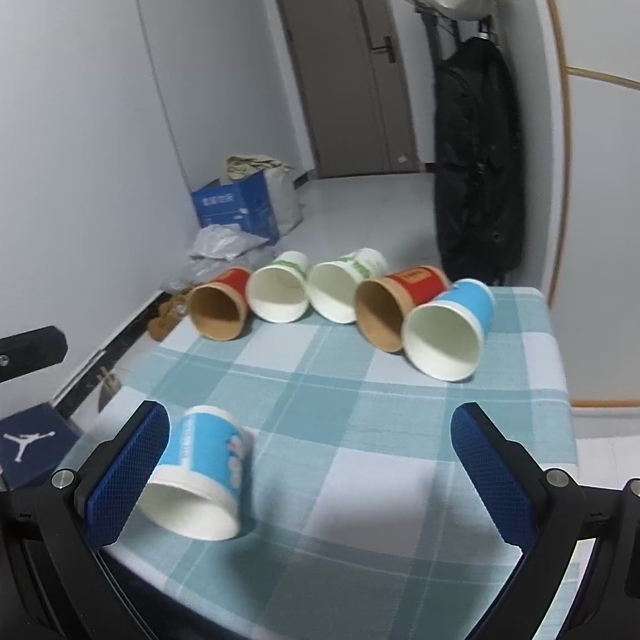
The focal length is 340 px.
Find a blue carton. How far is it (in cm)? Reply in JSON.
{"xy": [242, 202], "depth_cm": 143.7}
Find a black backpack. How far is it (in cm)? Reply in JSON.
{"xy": [479, 150], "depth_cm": 44.7}
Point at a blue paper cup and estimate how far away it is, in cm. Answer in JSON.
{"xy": [442, 334], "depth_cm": 27.9}
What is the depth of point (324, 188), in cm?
245.8
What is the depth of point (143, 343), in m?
1.204
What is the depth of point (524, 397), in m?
0.233
